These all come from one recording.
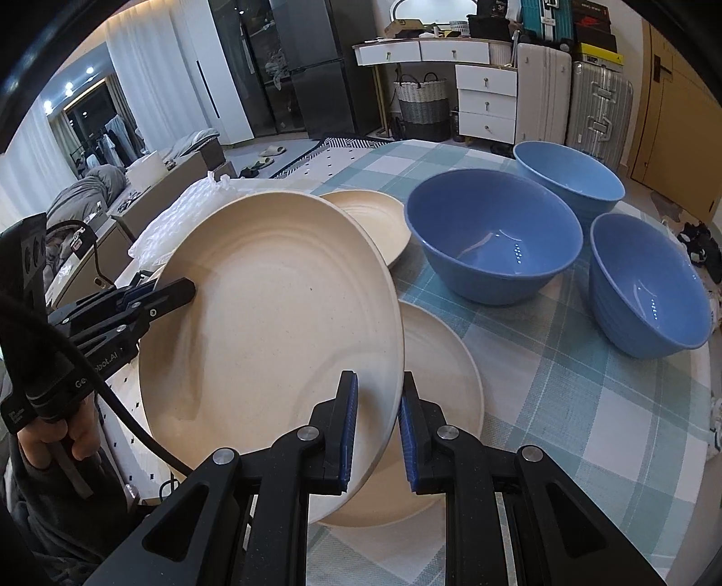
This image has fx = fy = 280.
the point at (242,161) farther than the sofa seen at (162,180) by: 1.423 metres.
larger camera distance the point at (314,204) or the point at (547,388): The point at (547,388).
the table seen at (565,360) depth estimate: 0.209 metres.
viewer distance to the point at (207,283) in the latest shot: 0.187 metres.
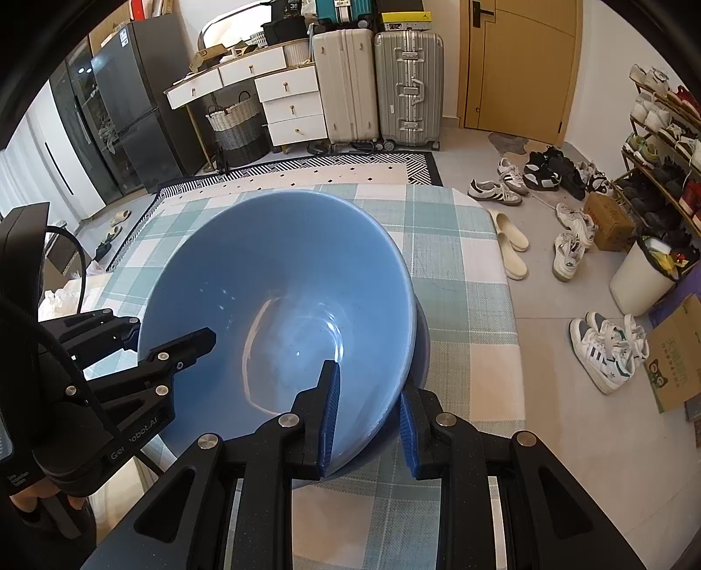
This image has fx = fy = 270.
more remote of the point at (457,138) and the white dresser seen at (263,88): The point at (457,138).
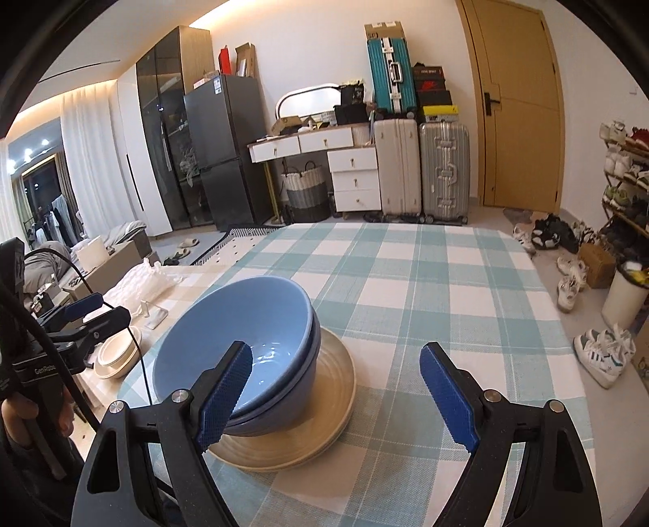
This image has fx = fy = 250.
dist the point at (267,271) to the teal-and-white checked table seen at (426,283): 0.363 metres.
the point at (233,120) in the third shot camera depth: 1.746 metres.
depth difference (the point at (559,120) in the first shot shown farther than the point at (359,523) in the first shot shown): 0.904 metres.
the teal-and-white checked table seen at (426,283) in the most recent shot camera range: 0.455 metres.
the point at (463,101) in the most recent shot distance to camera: 1.595 metres.
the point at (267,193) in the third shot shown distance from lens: 2.316 metres.
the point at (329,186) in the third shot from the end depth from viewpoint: 0.511 metres.
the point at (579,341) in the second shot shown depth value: 0.673 metres.
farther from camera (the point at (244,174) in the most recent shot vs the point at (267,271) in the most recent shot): The point at (244,174) in the most recent shot.
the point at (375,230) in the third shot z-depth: 0.683 metres.
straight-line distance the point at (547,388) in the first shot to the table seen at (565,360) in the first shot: 0.038 metres.
